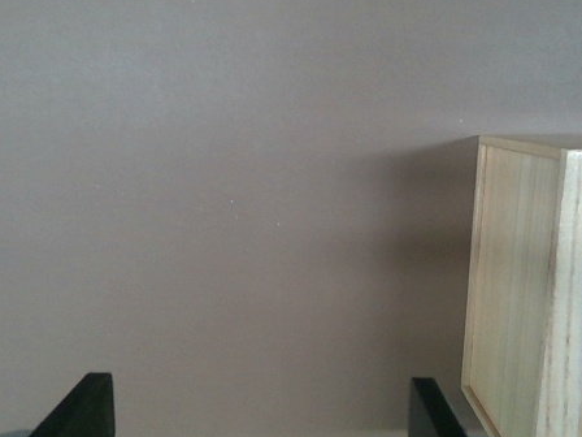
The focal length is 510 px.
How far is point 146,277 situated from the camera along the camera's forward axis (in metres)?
0.665

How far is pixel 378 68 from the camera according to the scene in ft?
1.990

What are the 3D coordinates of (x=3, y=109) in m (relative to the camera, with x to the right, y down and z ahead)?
(-0.357, -0.134, 0.621)

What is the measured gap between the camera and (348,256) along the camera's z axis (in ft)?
2.154

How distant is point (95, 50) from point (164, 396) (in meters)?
0.464

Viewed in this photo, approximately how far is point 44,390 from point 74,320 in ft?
0.385

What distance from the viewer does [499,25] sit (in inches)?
23.41

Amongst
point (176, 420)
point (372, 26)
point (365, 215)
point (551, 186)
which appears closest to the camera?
point (551, 186)

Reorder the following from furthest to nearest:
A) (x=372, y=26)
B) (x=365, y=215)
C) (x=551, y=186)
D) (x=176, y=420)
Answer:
(x=176, y=420) > (x=365, y=215) > (x=372, y=26) > (x=551, y=186)

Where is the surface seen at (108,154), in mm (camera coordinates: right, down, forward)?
(-229, -81, 631)

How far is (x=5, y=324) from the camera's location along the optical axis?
681 mm

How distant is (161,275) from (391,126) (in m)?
0.352

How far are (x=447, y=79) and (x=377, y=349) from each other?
0.361m

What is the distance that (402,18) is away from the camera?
0.594 meters

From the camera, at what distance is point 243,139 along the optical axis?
0.626m

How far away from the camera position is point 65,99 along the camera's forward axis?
0.617 meters

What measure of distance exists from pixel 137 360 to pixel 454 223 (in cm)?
46.3

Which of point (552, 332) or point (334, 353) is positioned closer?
point (552, 332)

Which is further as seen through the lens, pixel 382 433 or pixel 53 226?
pixel 382 433

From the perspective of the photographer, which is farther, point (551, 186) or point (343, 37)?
point (343, 37)

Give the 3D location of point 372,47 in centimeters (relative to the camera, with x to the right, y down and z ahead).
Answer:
(9.7, -20.5, 60.2)

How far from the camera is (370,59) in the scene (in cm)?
60.4

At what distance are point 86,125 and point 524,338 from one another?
0.555m
